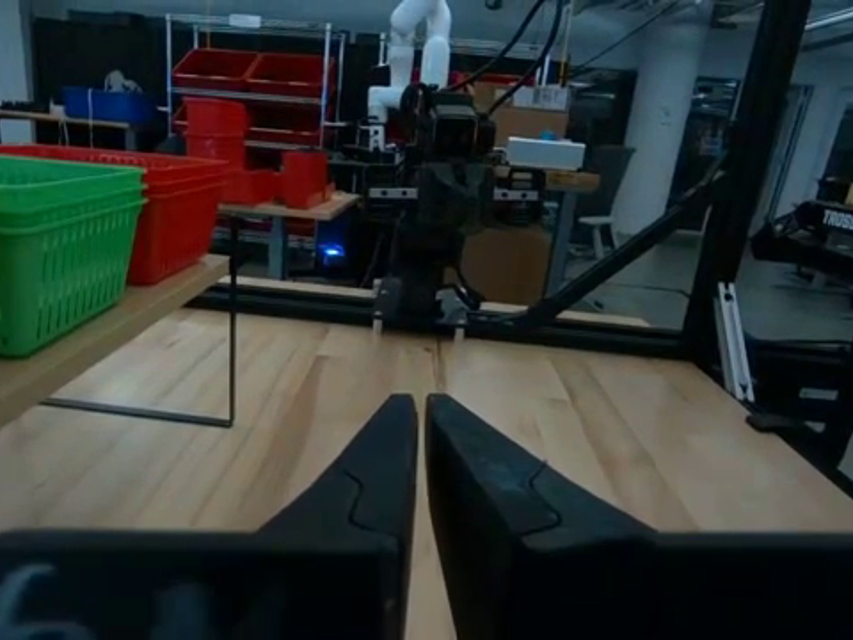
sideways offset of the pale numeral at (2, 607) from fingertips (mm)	left by 32
